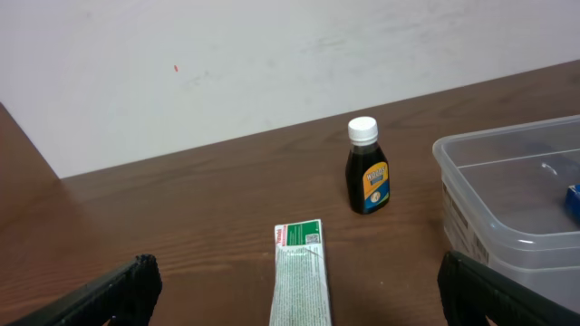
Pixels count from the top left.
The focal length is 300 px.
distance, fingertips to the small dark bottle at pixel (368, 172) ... 24.0 cm
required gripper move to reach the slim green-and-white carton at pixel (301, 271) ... 0.9 cm right; 13.0 cm down; 12.3 cm forward
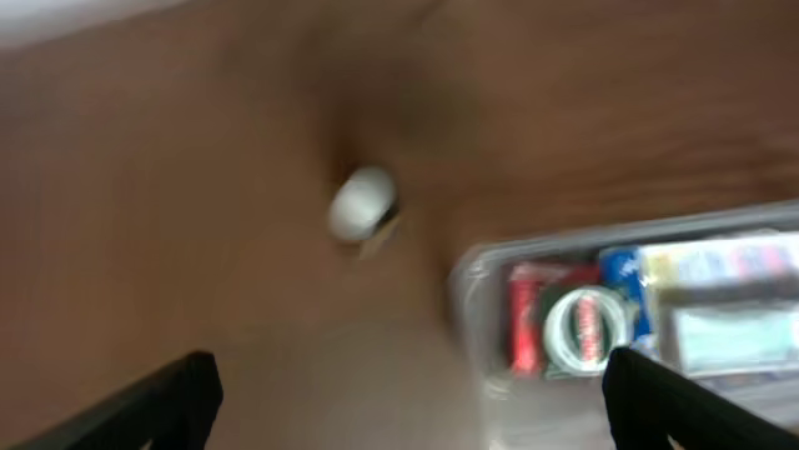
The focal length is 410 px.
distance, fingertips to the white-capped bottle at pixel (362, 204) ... 16.9 cm
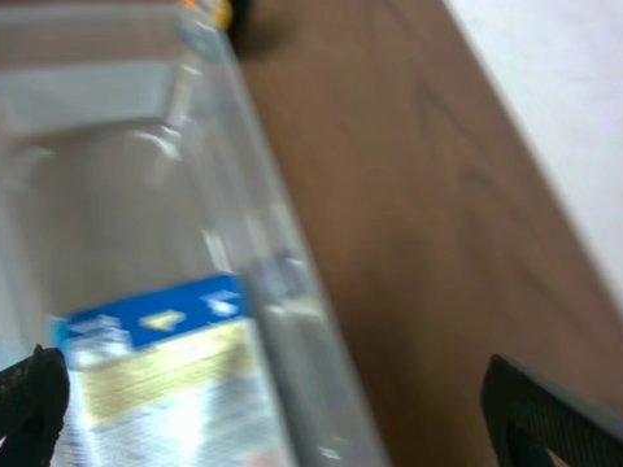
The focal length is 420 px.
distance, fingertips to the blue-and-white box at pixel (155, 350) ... 14.6 cm
